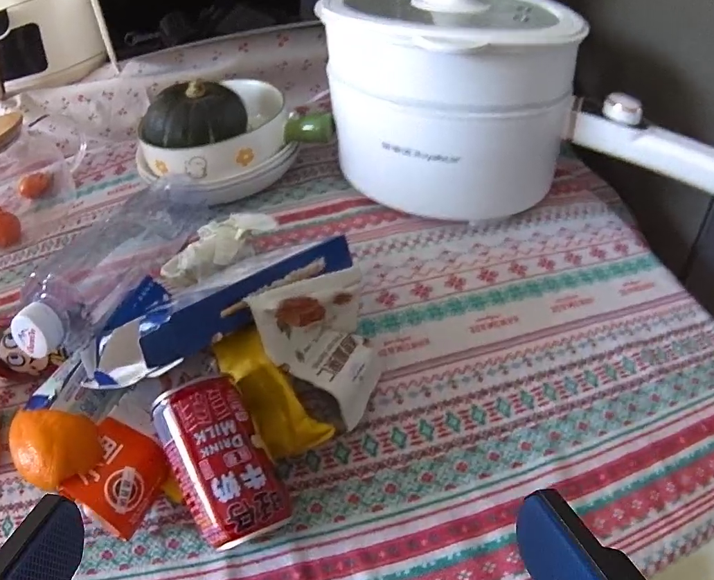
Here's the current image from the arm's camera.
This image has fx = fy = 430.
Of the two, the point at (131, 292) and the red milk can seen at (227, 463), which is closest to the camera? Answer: the red milk can seen at (227, 463)
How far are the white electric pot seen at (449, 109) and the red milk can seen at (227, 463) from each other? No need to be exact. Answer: approx. 12 inches
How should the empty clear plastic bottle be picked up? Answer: Gently, without crushing it.
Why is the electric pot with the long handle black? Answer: The electric pot with the long handle is actually white, not black.
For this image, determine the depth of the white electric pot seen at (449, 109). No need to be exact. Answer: approx. 14 inches
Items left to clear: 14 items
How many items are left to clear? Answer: There are 14 items left to clear.
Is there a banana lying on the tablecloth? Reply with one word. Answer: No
